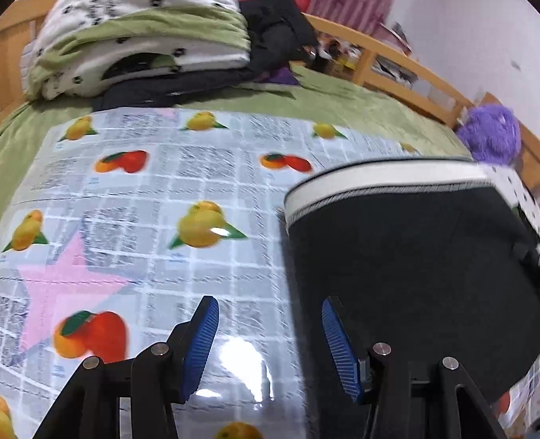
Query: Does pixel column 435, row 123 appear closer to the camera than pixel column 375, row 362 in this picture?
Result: No.
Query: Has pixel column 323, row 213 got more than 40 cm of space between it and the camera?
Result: No.
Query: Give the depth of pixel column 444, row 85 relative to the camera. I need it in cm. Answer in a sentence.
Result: I'd say 85.9 cm.
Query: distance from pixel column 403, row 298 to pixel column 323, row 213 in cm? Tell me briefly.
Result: Somewhere around 10.9 cm.
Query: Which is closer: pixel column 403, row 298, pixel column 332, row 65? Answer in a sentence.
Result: Pixel column 403, row 298 sits closer.
